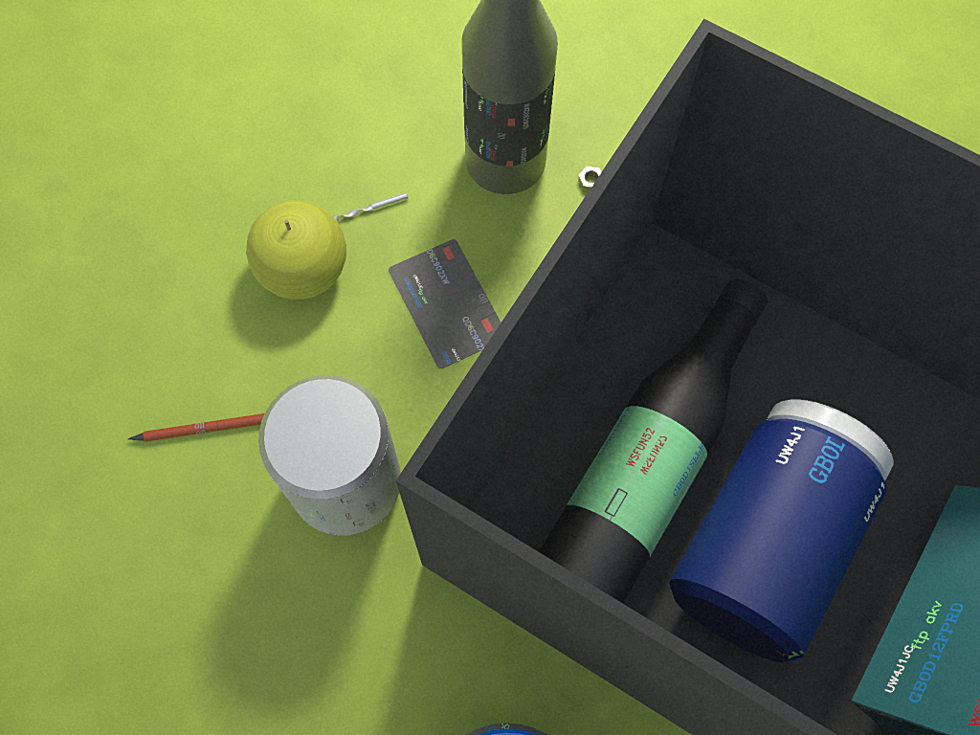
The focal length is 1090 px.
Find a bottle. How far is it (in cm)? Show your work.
Location: (654, 452)
Edge pixels: (626, 407), (707, 455)
Span in pixels = sqrt((707 - 626)**2 + (455 - 407)**2) = 94 px
Physical span ~ 5.8 cm
Distance = focal length * physical span / span in pixels = 1090 * 5.8 / 94 = 67.3 cm
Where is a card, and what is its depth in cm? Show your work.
Location: (446, 302)
Edge pixels: (413, 320), (480, 285)
Span in pixels = sqrt((480 - 413)**2 + (320 - 285)**2) = 76 px
Physical span ~ 5.4 cm
Distance = focal length * physical span / span in pixels = 1090 * 5.4 / 76 = 77.4 cm
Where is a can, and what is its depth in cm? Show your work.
Location: (331, 454)
Edge pixels: (276, 483), (388, 428)
Span in pixels = sqrt((388 - 276)**2 + (483 - 428)**2) = 125 px
Physical span ~ 6.9 cm
Distance = focal length * physical span / span in pixels = 1090 * 6.9 / 125 = 60.2 cm
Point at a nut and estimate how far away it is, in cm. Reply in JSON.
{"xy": [588, 173], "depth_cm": 79.8}
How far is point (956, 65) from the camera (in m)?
0.837
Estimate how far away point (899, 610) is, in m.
0.656
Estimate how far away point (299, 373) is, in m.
0.748
